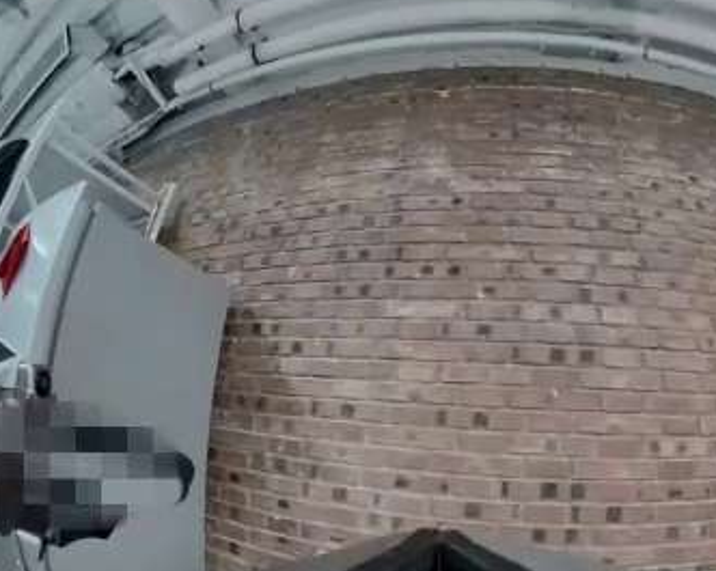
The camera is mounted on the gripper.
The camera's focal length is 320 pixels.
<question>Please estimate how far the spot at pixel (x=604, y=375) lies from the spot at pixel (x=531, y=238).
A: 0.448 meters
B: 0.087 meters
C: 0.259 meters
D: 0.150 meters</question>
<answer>A</answer>
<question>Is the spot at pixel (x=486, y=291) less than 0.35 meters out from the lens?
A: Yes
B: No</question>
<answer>B</answer>
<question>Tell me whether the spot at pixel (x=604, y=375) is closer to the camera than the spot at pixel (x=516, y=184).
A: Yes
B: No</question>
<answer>A</answer>
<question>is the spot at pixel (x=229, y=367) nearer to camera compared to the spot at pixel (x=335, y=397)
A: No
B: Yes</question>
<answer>A</answer>
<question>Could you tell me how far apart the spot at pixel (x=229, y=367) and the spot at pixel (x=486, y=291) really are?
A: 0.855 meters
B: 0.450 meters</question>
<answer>A</answer>
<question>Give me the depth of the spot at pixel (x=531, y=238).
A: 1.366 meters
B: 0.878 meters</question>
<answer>B</answer>
